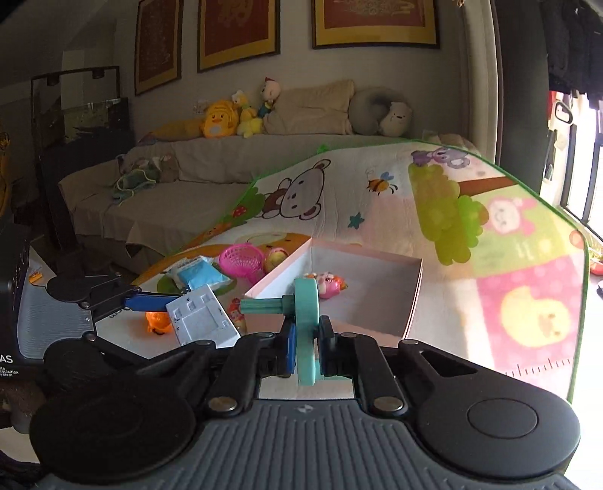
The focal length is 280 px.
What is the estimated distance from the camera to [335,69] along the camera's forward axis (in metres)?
1.266

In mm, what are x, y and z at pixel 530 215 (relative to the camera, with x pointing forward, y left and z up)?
(411, -435, 76)

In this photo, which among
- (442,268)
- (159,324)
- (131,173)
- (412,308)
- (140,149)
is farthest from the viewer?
(140,149)

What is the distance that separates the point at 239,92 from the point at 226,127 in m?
0.245

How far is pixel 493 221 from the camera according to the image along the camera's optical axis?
0.451m

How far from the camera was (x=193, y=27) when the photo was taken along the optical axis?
4.768 ft

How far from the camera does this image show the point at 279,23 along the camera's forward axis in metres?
1.250

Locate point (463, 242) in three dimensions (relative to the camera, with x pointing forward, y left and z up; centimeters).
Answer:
(47.2, -29.8, 2.2)

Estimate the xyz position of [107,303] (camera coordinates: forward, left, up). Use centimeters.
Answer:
(17.7, 15.5, -3.9)

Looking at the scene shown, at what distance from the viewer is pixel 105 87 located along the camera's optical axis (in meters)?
1.844

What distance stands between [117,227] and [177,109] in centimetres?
113.3

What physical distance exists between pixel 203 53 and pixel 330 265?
1.931m

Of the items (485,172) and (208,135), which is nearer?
(485,172)

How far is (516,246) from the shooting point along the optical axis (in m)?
0.405

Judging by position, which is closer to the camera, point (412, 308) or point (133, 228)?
point (412, 308)

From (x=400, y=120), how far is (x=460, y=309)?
1068 millimetres

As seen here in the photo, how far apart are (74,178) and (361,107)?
2101 mm

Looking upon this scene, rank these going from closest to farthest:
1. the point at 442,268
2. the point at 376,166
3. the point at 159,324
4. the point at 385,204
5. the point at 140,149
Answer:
the point at 159,324 < the point at 442,268 < the point at 385,204 < the point at 376,166 < the point at 140,149

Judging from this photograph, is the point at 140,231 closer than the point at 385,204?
No

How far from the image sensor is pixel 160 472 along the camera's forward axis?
3.3 cm

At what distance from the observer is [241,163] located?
1.487 m

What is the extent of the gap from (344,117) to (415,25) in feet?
2.145

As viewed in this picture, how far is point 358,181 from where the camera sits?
68.5cm
